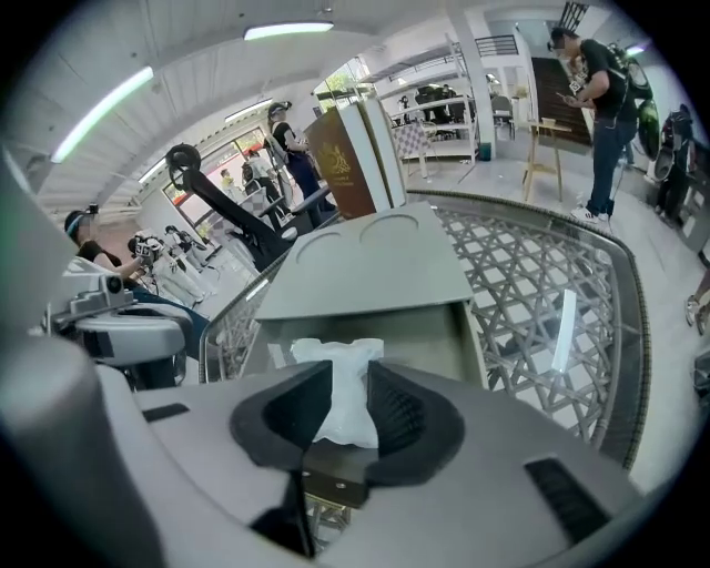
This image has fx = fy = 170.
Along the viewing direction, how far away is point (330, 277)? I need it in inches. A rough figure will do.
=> The camera sees point (330, 277) at a depth of 8 inches.
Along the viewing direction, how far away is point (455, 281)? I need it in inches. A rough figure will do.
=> The camera sees point (455, 281) at a depth of 5 inches.
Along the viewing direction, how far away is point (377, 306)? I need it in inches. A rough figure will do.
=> The camera sees point (377, 306) at a depth of 6 inches.
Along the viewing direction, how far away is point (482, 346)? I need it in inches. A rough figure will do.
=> The camera sees point (482, 346) at a depth of 5 inches.
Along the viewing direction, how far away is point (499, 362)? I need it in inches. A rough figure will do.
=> The camera sees point (499, 362) at a depth of 5 inches.
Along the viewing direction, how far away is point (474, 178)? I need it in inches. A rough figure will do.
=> The camera sees point (474, 178) at a depth of 66 inches.
